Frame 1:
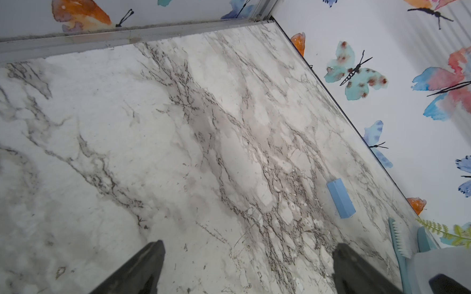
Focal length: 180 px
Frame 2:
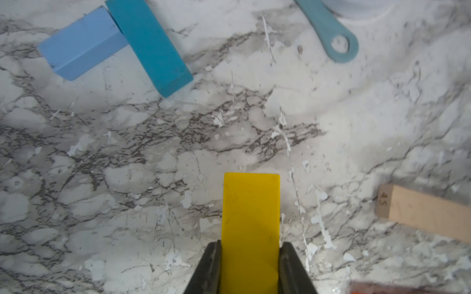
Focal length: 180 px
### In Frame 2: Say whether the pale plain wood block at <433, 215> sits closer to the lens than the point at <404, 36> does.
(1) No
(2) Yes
2

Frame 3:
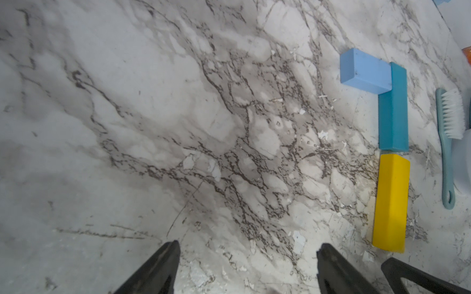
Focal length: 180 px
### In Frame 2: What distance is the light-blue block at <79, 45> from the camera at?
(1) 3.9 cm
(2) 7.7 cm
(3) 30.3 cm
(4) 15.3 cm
4

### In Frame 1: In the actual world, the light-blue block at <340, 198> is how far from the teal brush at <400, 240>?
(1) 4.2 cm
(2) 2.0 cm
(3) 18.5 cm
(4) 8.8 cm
3

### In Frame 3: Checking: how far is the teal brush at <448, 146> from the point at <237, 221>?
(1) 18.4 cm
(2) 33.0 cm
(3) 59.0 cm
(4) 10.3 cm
2

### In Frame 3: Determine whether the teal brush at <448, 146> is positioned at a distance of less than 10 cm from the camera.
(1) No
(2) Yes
1

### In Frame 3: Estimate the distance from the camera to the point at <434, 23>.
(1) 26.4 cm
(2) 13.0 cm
1

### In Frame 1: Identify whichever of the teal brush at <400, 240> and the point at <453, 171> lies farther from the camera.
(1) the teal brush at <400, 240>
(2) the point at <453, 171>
2

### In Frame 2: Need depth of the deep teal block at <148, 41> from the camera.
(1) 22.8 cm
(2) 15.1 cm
2

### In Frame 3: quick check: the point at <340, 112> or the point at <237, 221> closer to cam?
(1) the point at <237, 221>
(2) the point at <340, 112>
1

